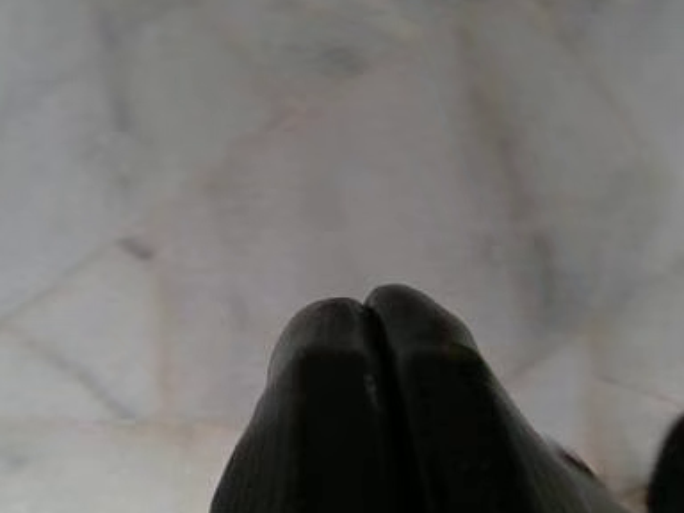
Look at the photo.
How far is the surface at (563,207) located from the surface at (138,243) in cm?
38.2
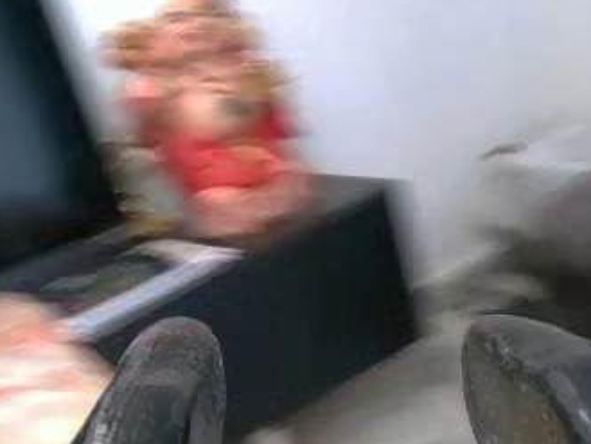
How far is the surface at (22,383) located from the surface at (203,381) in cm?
49.2
